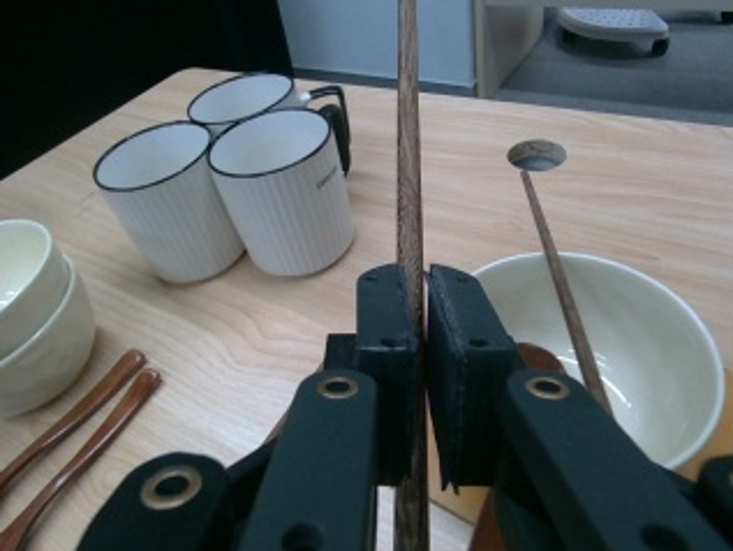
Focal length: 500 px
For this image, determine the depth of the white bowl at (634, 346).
24.8 centimeters.

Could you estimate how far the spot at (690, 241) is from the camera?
33.6 centimeters.

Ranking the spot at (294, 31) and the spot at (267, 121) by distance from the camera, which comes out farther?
The spot at (294, 31).

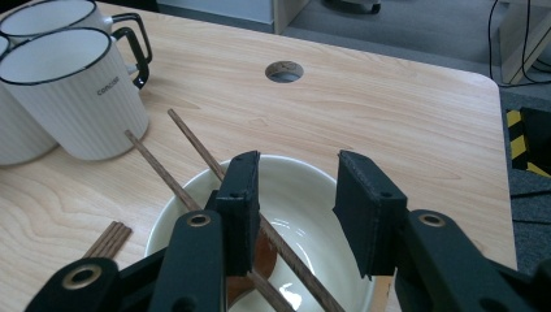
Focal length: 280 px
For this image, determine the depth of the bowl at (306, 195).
19.1 centimeters.

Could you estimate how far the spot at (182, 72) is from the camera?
37.3 centimeters.

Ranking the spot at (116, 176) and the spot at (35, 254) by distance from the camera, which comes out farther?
The spot at (116, 176).

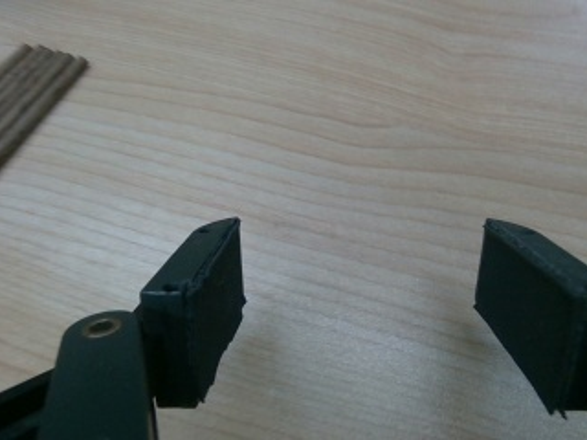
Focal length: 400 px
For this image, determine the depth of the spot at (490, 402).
9.9 centimeters.

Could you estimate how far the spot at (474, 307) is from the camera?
11.0 centimeters.

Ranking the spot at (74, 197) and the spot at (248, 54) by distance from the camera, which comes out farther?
The spot at (248, 54).

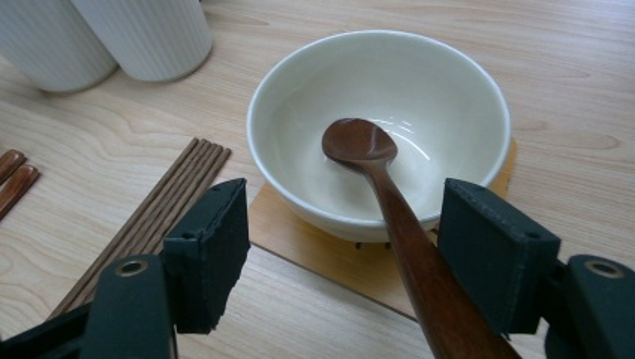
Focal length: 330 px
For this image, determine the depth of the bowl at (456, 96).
17.5 centimeters.

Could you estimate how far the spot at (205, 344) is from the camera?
16.9 centimeters.

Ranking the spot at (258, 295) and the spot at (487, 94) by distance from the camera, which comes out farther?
The spot at (258, 295).

